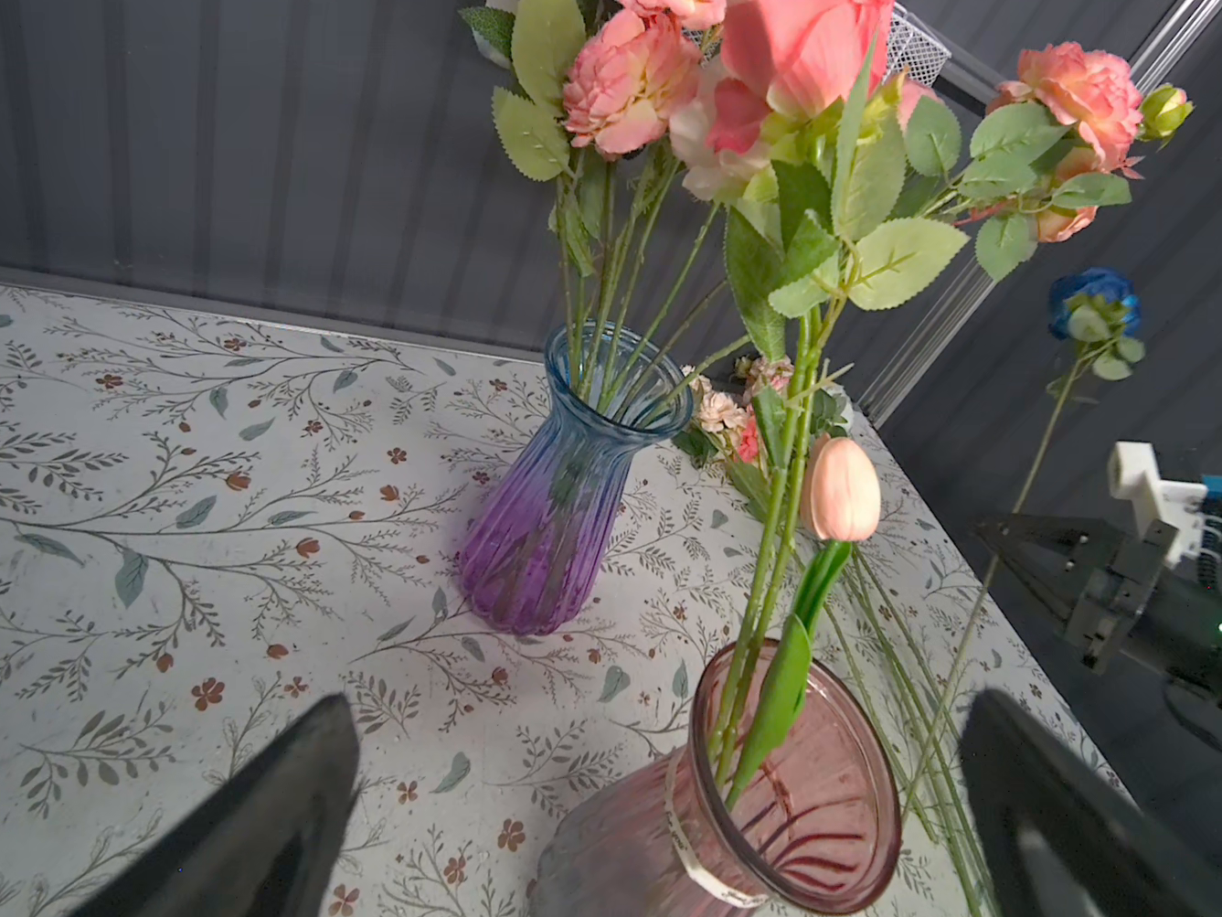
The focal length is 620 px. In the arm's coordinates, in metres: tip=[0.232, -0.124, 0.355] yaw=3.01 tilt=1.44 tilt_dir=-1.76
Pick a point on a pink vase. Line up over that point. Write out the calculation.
Pink vase: at (717, 864)
Going straight down, the gripper lands: below the picture
Offset right in the picture: about 0.092 m
Offset up in the picture: about 0.042 m
Picture right, in the arm's axes = (cos(yaw), sin(yaw)) = (cos(3.01), sin(3.01)) = (-0.991, 0.131)
Picture up, in the arm's axes = (-sin(yaw), cos(yaw)) = (-0.131, -0.991)
Move = offset right * picture right + offset up * picture up = 0.092 * (-0.991, 0.131) + 0.042 * (-0.131, -0.991) = (-0.097, -0.030) m
Target = tip + move = (0.232, -0.124) + (-0.097, -0.030) = (0.135, -0.154) m
Length of the move = sqrt((-0.097)^2 + (-0.030)^2) = 0.102 m
Lined up already (within 0.02 m)? 0.102 >= 0.02, so no
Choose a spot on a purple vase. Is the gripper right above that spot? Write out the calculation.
Purple vase: at (540, 537)
Going straight down, the gripper lands: below the picture
Offset right in the picture: about 0.022 m
Offset up in the picture: about 0.238 m
Picture right, in the arm's axes = (cos(yaw), sin(yaw)) = (cos(3.01), sin(3.01)) = (-0.991, 0.131)
Picture up, in the arm's axes = (-sin(yaw), cos(yaw)) = (-0.131, -0.991)
Move = offset right * picture right + offset up * picture up = 0.022 * (-0.991, 0.131) + 0.238 * (-0.131, -0.991) = (-0.053, -0.233) m
Target = tip + move = (0.232, -0.124) + (-0.053, -0.233) = (0.179, -0.357) m
Length of the move = sqrt((-0.053)^2 + (-0.233)^2) = 0.239 m
Lined up (within 0.02 m)? 0.239 >= 0.02, so no
